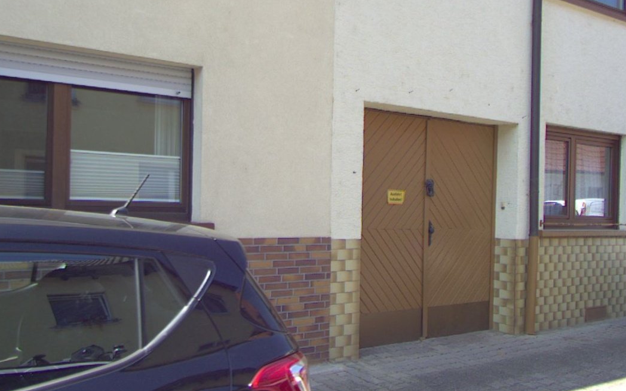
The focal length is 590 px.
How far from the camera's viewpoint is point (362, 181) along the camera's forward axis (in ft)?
21.0

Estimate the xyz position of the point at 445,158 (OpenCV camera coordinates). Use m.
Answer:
(1.54, -0.42, 7.21)

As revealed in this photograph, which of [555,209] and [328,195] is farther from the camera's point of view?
[555,209]

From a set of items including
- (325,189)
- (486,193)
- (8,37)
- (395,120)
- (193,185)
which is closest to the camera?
(8,37)

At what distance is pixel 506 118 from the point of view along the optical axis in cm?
744

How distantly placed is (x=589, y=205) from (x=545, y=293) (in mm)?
1868

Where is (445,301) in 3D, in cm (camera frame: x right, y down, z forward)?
(154, 121, 725)

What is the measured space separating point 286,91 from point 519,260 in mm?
3853

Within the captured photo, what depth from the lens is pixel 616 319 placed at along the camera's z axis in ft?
28.0

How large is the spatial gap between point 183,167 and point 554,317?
18.1 feet

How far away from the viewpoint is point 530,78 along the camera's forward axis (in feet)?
24.7

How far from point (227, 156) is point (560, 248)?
5126 millimetres

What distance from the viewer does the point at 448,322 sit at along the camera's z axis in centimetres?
738

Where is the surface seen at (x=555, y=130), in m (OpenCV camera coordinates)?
(3.17, -0.83, 8.35)

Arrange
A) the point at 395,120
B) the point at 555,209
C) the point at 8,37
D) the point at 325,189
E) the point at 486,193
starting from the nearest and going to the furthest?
the point at 8,37, the point at 325,189, the point at 395,120, the point at 486,193, the point at 555,209

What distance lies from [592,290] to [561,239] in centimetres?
104

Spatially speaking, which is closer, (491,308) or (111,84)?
(111,84)

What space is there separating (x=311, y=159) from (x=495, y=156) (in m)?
3.07

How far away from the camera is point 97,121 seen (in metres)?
8.16

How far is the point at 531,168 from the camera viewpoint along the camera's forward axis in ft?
24.8

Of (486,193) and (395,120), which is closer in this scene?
(395,120)

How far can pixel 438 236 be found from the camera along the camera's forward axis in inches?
284

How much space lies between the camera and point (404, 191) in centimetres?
675
